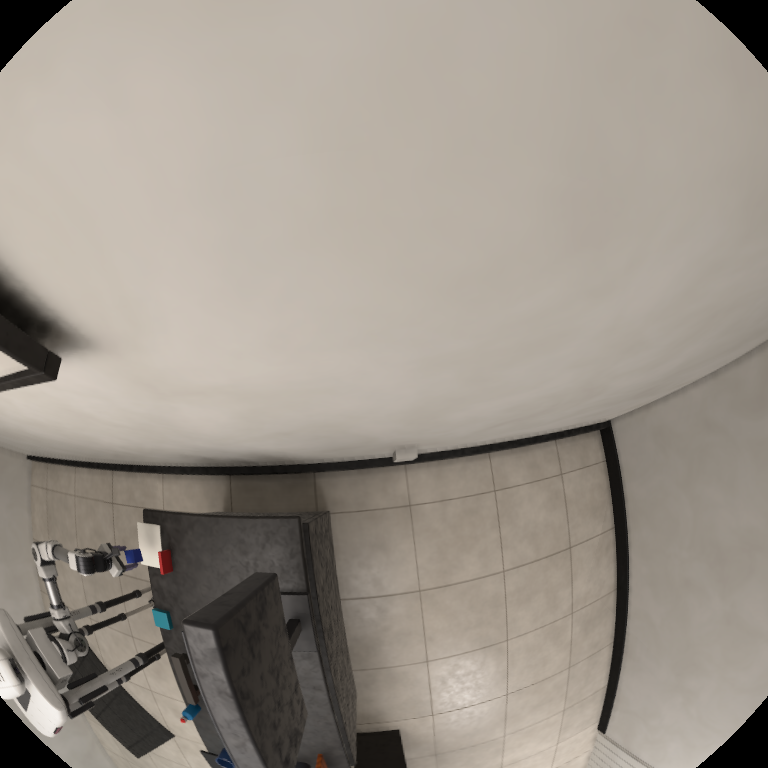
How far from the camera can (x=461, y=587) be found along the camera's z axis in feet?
4.884

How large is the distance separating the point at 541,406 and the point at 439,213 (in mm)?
866

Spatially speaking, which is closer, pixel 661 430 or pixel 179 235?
pixel 179 235

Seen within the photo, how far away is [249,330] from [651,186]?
0.424 m

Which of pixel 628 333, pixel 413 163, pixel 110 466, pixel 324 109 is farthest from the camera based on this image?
pixel 110 466

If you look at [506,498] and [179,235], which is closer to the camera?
[179,235]

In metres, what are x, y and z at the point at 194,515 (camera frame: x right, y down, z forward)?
(-0.702, 0.487, 0.875)

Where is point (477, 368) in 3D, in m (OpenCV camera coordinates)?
(0.161, -0.027, 0.496)

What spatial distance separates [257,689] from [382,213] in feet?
2.445

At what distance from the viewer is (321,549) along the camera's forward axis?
1108mm

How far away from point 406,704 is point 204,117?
2.502 meters

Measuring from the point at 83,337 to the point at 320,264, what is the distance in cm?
33.0

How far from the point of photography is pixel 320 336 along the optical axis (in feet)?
1.121

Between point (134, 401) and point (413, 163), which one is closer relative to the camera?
point (413, 163)

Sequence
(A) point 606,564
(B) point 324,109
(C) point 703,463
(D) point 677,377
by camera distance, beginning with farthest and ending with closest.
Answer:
(A) point 606,564 > (C) point 703,463 > (D) point 677,377 > (B) point 324,109

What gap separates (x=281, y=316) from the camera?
292 millimetres

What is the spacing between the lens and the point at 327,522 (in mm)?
1417

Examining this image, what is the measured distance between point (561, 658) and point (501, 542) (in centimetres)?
124.4

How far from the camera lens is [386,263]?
23.9 cm

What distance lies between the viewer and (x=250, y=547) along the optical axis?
860 mm

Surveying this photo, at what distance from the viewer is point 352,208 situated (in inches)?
7.10

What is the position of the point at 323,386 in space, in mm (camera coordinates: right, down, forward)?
(-102, 4, 498)

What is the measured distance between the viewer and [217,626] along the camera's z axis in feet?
0.978
